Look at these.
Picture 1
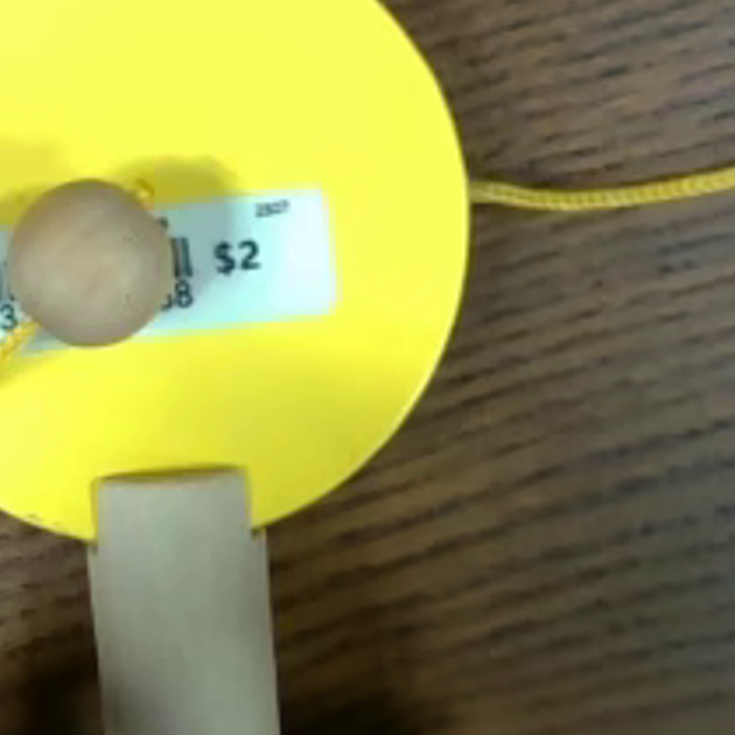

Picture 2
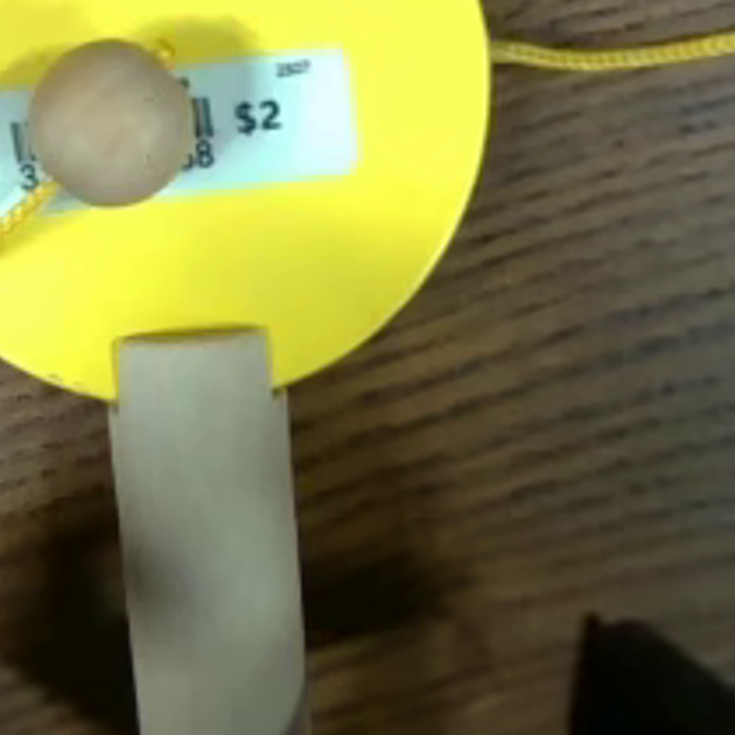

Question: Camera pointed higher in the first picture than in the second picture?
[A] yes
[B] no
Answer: [A]

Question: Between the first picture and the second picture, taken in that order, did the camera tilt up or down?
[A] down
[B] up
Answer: [A]

